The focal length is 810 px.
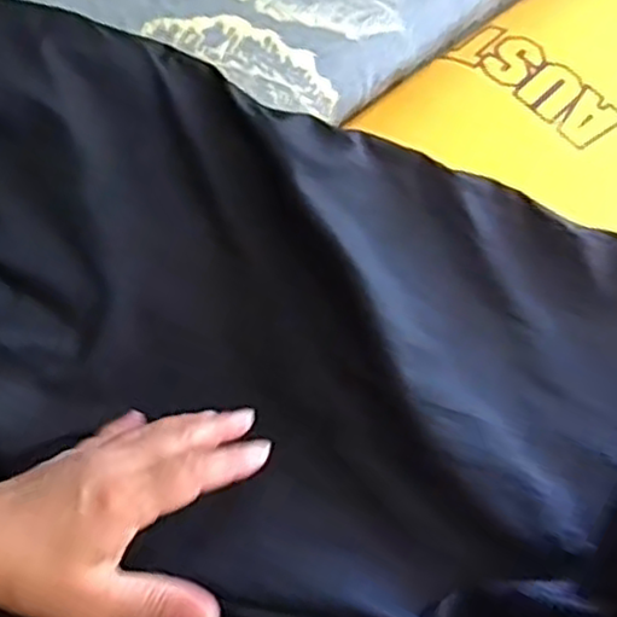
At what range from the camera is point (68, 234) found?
453mm

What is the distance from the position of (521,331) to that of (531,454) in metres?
0.077

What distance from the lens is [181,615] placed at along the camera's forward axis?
1.153ft

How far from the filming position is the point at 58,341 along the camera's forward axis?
0.450 metres

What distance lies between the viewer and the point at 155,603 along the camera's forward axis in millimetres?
350

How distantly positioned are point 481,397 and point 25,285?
273mm

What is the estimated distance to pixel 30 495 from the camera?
352 mm

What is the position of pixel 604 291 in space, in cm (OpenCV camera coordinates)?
(17.6, -0.8, 53.1)

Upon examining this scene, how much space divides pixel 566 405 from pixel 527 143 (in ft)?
0.606

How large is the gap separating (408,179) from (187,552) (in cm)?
25.5

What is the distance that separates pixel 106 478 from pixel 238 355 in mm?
142

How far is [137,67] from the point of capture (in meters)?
0.461

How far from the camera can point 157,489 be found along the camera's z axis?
367mm

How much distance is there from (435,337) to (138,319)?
17.5 cm

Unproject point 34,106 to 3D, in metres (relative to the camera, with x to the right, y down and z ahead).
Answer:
(-0.152, -0.110, 0.435)

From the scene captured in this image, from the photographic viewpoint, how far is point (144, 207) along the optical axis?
46.4 centimetres

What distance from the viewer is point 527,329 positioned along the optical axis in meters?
0.519

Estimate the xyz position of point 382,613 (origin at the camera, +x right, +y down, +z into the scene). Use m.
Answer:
(0.039, 0.172, 0.453)
